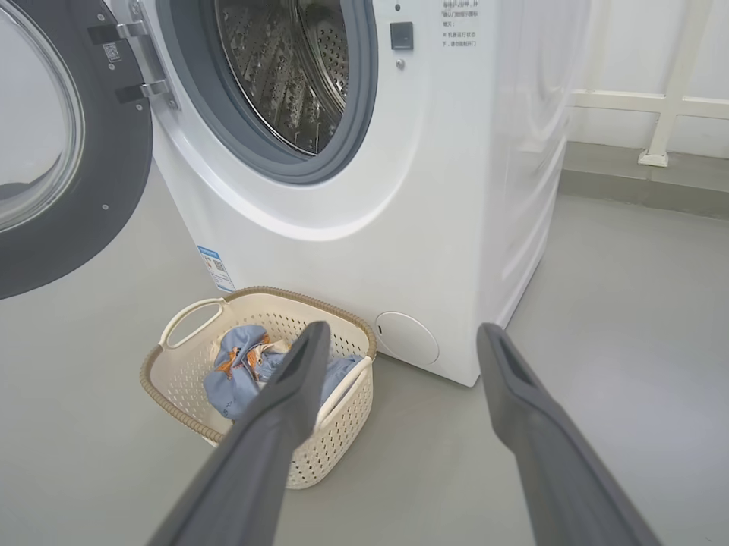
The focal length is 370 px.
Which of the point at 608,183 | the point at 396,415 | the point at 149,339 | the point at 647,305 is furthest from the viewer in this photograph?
the point at 608,183

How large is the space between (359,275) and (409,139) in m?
0.206

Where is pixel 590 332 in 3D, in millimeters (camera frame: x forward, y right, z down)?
(617, 394, 103)

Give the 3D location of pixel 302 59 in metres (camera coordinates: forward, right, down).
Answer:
(0.738, -0.115, -0.401)

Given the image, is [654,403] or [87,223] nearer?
[654,403]

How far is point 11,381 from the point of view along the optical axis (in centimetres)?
71.9

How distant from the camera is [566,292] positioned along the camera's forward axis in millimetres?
712

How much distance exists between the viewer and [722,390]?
48.6 cm

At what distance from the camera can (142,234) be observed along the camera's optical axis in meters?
1.178

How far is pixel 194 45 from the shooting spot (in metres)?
0.540

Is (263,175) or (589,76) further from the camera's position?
(589,76)

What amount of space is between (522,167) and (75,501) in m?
0.731

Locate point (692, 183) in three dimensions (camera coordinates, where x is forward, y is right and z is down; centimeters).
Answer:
(87.7, 82.0, -22.9)

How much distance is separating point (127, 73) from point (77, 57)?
2.33 inches

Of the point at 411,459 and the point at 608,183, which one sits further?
the point at 608,183

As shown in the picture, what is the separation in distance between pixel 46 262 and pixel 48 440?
29.5 centimetres

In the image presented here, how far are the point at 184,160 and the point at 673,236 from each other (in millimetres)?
1031

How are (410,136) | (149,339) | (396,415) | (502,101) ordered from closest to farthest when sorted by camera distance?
(502,101) < (410,136) < (396,415) < (149,339)

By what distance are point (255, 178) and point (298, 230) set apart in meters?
0.099

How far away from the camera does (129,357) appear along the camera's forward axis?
0.730 m

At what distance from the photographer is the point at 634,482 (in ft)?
1.344

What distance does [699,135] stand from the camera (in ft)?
3.285

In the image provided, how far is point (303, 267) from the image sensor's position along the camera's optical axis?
60.0 centimetres
